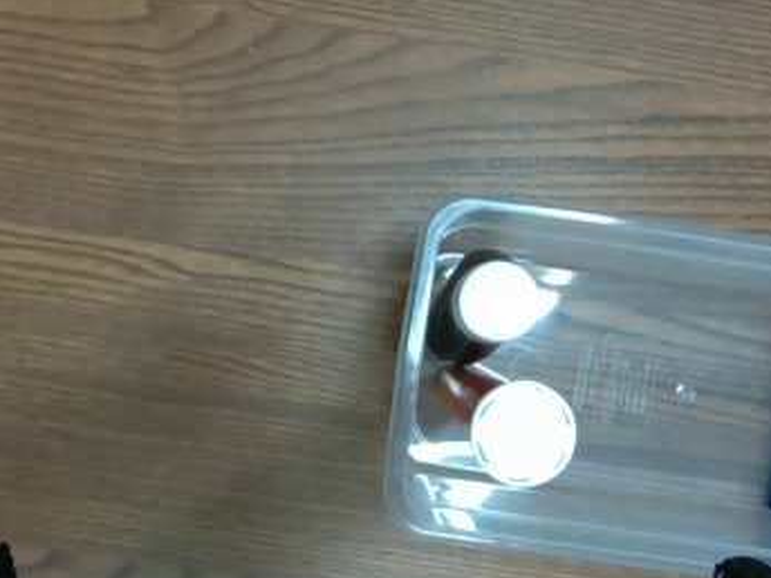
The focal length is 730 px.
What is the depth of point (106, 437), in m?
0.368
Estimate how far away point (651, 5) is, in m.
0.381
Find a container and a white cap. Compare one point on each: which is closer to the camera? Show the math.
Container: at (666, 337), depth ≈ 38.1 cm
White cap: at (523, 422), depth ≈ 23.5 cm
Comparison: 23.5 < 38.1
Answer: white cap
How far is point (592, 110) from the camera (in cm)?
37.9
